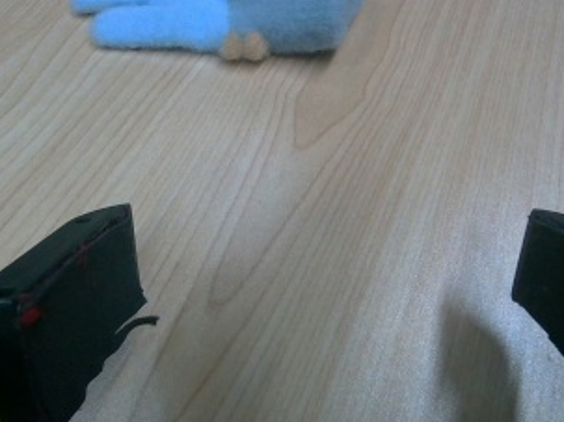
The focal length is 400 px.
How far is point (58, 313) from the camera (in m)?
0.065
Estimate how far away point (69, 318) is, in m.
0.068
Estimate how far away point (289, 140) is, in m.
0.136
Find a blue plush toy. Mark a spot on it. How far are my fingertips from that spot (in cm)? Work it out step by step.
Where the fingertips would meet: pixel (325, 233), depth ≈ 11.2 cm
Blue plush toy: pixel (248, 23), depth ≈ 15.0 cm
Forward = object depth - fingertip depth = 15.0 - 11.2 = 3.8 cm
Right of the fingertips ≈ -2.5 cm
Down from the fingertips ≈ -7.6 cm
Straight-line distance = √(forward² + right² + down²) = √(3.8² + (-2.5)² + (-7.6)²) = 8.9 cm
